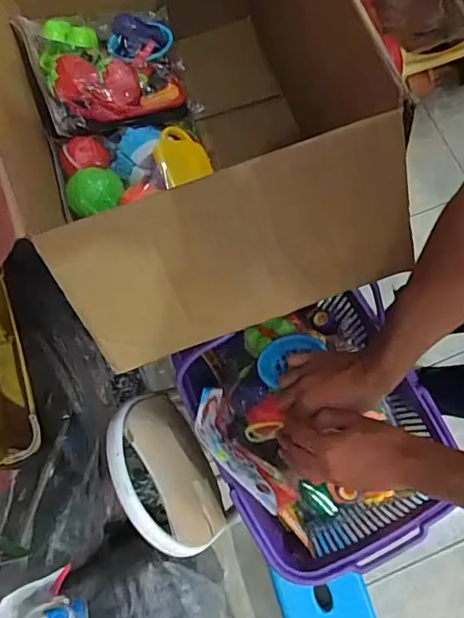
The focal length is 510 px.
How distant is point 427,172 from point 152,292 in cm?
118.8

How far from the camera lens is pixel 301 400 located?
1.873 ft

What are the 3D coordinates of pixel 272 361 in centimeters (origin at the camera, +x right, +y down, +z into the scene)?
(5.3, 6.8, 66.1)

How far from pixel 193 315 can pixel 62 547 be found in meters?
0.50

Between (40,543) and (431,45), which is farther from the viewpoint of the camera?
(431,45)

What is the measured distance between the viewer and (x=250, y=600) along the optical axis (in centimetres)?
122.3

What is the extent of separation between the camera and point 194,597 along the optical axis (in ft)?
2.52

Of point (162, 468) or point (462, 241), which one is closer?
point (462, 241)

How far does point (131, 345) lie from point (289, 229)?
0.20 m

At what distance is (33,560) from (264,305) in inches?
21.39

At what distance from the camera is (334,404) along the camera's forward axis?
54.8cm

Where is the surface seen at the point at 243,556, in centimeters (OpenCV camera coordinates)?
(2.9, 61.1, 127.2)

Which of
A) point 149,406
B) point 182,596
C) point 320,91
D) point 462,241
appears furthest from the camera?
point 320,91

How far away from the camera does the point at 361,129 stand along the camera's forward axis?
1.435ft

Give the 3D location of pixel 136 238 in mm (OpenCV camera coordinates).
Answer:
(-86, -64, 457)

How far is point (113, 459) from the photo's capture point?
60.5cm

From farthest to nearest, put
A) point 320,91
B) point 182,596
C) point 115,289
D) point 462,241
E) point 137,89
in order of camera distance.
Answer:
point 320,91 → point 182,596 → point 137,89 → point 115,289 → point 462,241

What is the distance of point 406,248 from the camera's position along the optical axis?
50.9cm

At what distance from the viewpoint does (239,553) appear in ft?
4.17

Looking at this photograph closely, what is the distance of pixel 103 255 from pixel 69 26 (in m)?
0.35

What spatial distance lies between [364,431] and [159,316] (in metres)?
0.23

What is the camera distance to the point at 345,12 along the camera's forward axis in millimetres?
986

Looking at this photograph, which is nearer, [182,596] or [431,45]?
[182,596]
